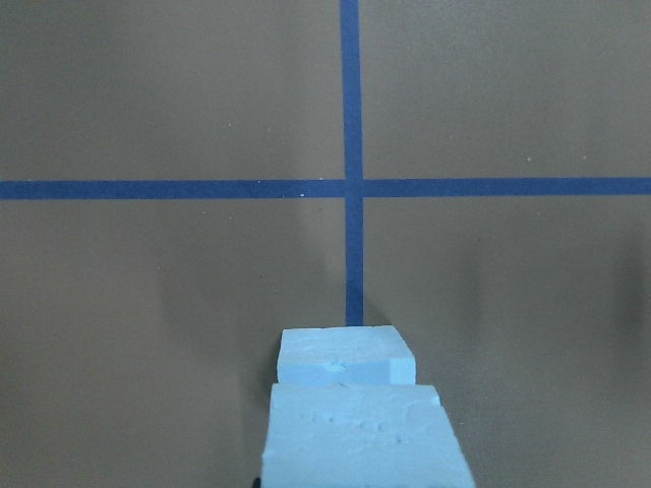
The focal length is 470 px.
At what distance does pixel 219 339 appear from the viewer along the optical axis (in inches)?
10.33

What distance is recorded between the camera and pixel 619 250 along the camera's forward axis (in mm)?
273

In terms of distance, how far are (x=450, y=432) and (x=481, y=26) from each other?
21.4cm

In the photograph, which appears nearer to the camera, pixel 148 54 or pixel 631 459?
pixel 148 54

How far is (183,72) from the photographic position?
25.0 cm

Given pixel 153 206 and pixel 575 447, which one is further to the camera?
pixel 575 447

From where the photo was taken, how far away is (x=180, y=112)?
0.25 meters

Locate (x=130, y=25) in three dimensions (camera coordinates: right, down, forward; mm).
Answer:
(-102, -115, 246)

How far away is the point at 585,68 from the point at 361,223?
0.15 metres

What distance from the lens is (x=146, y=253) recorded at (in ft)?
0.84

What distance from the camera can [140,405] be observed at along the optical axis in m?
0.26

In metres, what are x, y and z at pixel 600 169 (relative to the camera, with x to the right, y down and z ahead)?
(0.157, -0.044, 0.269)

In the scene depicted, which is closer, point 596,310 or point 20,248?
point 20,248

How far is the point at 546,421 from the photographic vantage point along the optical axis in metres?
0.28

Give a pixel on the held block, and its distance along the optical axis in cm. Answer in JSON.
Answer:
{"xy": [361, 437], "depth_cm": 15.0}

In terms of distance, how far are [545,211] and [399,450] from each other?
7.17 inches

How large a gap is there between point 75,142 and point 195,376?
141 mm

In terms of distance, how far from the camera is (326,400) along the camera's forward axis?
17.2 cm
